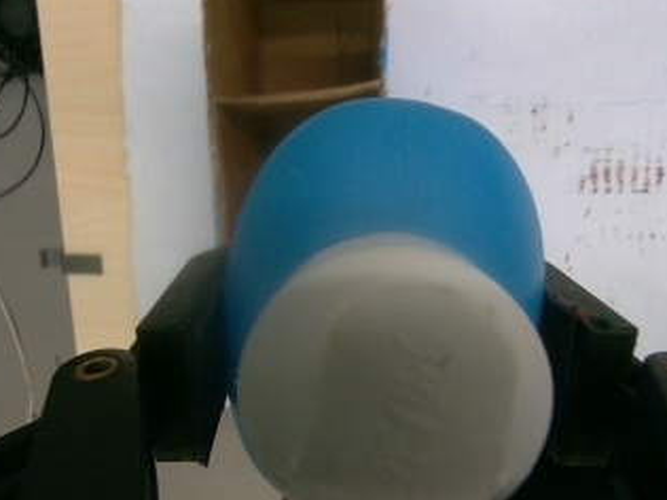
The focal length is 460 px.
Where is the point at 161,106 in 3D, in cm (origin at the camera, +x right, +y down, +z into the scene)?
(-16.4, -13.7, 43.1)

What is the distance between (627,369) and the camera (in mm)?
76

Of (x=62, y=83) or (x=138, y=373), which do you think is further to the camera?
(x=62, y=83)

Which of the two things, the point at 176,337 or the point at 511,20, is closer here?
the point at 176,337

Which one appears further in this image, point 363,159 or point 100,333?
point 100,333

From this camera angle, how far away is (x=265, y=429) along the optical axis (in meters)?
0.062

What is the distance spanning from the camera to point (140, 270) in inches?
18.63

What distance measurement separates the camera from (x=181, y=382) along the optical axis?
0.073m

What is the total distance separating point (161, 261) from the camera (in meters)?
0.468

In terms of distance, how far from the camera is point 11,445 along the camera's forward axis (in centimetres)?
6.3

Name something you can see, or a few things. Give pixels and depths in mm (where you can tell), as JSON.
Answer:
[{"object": "white cap", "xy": [392, 376]}, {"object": "bottle", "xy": [386, 206], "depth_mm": 75}]

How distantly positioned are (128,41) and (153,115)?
0.233 ft

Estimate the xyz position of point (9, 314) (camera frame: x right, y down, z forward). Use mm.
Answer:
(-949, 189, 1298)

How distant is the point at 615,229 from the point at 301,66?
12.43 inches

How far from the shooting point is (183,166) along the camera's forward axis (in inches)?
17.41

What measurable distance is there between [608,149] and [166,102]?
40.3 centimetres

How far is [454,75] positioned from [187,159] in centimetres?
25.8

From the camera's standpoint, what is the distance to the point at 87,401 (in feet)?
0.203
